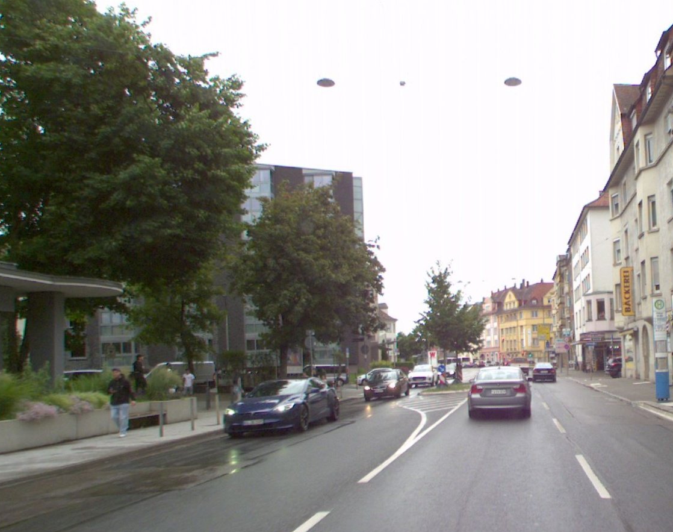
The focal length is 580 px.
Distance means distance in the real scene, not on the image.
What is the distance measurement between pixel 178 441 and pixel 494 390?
26.3ft

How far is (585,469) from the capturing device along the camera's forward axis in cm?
718

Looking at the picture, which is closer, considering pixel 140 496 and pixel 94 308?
pixel 140 496

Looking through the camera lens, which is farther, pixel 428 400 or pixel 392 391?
pixel 392 391

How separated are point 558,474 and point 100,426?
47.3 ft

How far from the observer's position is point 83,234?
28.5 meters

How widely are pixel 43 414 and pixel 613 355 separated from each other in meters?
45.4

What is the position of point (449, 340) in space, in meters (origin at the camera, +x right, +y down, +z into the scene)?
(6.00, 3.80, 30.30)

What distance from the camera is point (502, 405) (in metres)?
14.1

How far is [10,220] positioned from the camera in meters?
31.5

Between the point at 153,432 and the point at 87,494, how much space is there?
905 cm

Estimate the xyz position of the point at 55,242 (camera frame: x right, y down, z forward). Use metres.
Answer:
(-10.63, -0.62, 28.21)

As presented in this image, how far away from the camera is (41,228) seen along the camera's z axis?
31.7 m

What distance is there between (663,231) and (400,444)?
21.8m

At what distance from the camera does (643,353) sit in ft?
100

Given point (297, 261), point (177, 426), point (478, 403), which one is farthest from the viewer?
point (297, 261)

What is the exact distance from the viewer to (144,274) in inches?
1225

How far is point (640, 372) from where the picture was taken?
106ft

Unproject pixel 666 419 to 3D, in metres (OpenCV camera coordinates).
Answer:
(8.86, 4.01, 13.80)

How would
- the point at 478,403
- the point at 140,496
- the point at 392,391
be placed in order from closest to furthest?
the point at 140,496 < the point at 478,403 < the point at 392,391

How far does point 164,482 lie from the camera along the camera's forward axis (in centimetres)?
951

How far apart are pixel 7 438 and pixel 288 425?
5.91m

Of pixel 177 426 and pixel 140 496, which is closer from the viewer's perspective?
pixel 140 496
